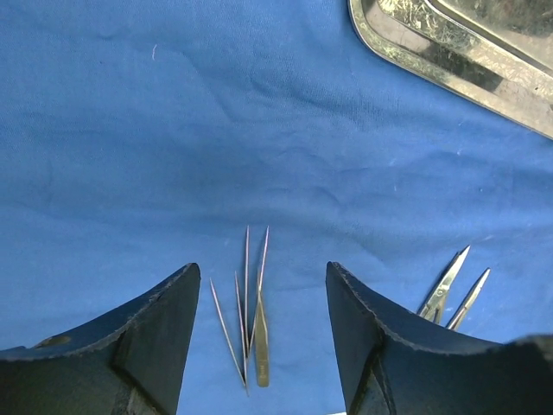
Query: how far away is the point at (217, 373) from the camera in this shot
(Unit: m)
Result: 0.274 m, roughly.
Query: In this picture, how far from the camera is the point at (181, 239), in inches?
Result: 8.2 in or so.
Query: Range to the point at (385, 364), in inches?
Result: 2.8 in or so.
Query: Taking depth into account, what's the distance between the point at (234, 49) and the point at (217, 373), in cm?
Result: approx 24.1 cm
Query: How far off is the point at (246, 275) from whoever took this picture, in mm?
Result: Looks like 234 mm.
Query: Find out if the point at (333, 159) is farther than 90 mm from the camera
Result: Yes
